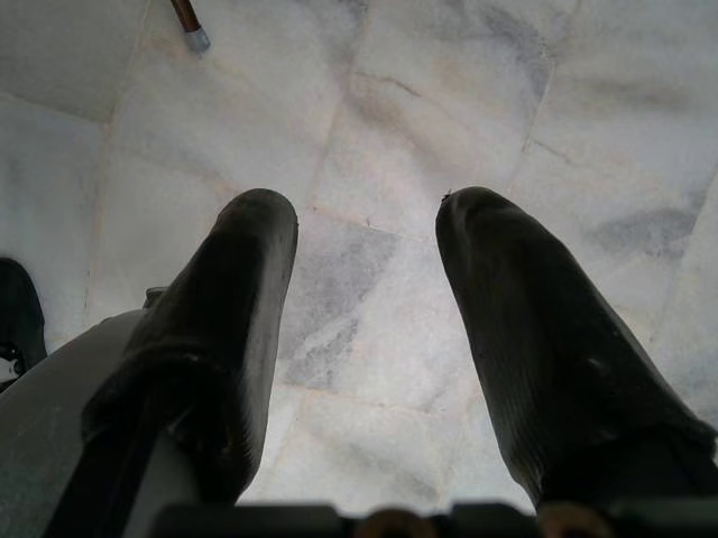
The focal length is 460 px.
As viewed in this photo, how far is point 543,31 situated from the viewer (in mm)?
666

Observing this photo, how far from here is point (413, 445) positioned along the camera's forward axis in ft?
2.247

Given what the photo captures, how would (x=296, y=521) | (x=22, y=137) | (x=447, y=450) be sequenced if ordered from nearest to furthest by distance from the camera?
(x=296, y=521) < (x=22, y=137) < (x=447, y=450)

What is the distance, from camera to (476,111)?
0.659 metres

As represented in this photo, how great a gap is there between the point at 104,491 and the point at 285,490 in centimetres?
68.2

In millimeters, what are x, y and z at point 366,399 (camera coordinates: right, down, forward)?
(14, 210, 670)

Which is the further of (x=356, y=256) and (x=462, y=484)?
(x=462, y=484)

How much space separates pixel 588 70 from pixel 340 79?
0.381m

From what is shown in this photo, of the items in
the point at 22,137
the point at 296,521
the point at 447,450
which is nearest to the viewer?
the point at 296,521

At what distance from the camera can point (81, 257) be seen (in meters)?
0.596

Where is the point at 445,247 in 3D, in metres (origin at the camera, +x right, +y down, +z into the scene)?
(0.019, -0.003, 0.096)

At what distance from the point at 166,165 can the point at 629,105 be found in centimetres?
69.6

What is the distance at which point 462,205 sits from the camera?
92 millimetres

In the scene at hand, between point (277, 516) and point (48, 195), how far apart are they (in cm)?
66.6

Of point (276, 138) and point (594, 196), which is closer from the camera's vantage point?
point (276, 138)

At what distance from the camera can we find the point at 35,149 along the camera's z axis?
57.7 cm

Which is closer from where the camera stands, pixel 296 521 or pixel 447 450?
pixel 296 521

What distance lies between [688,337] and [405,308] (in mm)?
493

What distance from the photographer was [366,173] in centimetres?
64.2

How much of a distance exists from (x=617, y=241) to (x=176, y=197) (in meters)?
0.671

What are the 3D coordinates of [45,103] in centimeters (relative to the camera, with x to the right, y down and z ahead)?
(-39.6, -19.8, 57.4)

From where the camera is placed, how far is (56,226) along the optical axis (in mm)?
588

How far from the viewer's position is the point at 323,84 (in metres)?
0.622
